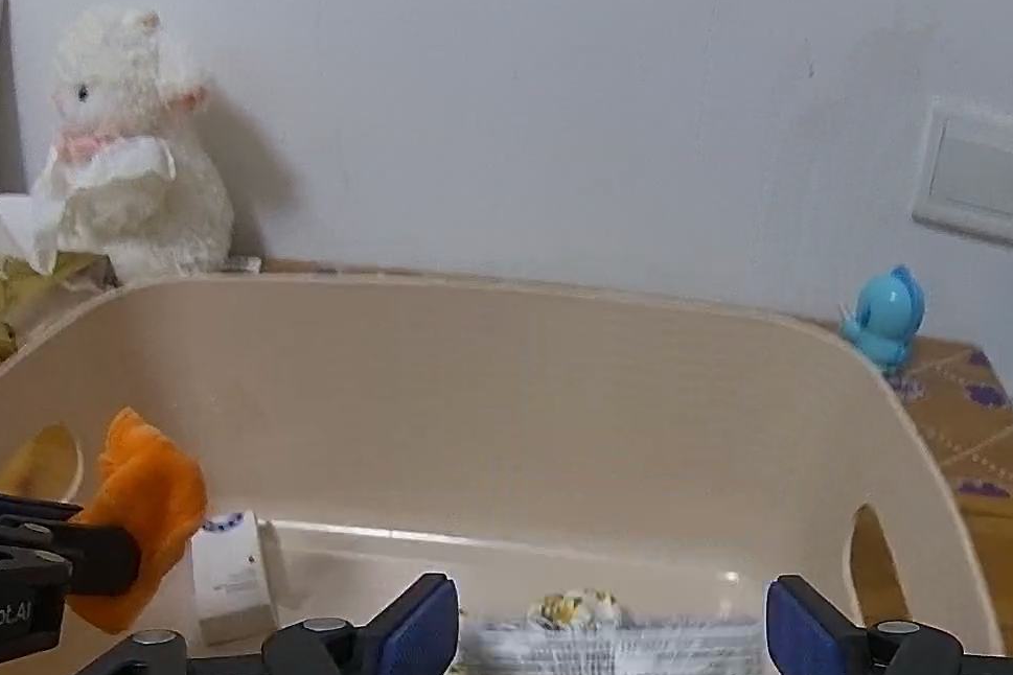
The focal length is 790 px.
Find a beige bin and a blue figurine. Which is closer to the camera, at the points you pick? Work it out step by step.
Beige bin: pixel (526, 443), depth ≈ 31.2 cm
Blue figurine: pixel (887, 316), depth ≈ 48.2 cm
Depths: 31.2 < 48.2
Closer to the camera: beige bin
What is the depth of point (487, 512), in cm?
32.9
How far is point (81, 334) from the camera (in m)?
0.25
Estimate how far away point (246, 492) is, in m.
0.33
